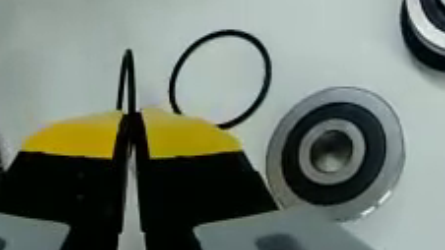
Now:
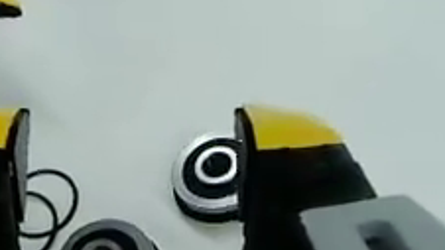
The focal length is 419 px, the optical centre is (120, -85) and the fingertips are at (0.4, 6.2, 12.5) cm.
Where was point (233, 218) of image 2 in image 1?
out of view
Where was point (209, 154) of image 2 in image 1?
out of view
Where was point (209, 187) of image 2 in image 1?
out of view
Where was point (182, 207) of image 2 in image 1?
[423, 56]
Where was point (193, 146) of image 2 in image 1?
out of view
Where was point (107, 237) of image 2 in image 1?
[337, 115]
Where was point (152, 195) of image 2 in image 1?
[378, 46]
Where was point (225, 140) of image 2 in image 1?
out of view
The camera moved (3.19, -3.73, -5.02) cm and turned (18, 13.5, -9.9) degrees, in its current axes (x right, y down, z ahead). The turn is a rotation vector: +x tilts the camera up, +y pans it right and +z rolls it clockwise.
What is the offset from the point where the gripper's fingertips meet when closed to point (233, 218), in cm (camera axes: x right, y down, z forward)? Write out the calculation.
Match in image 1: out of view, so can't triangulate
Depth ~ 13.7 cm
Right of the camera ~ 4.7 cm
Down from the camera ~ 12.6 cm
From the fingertips = (right, down, depth) - fingertips = (4.7, 12.6, 13.7) - (0.4, 6.2, 12.5) = (4.3, 6.4, 1.2) cm
Between the fingers? no
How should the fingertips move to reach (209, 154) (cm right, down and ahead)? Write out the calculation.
Match in image 1: out of view, so can't triangulate
Depth ~ 15.5 cm
Right of the camera ~ 3.8 cm
Down from the camera ~ 10.2 cm
From the fingertips = (right, down, depth) - fingertips = (3.8, 10.2, 15.5) - (0.4, 6.2, 12.5) = (3.4, 4.0, 3.0) cm
Between the fingers? no
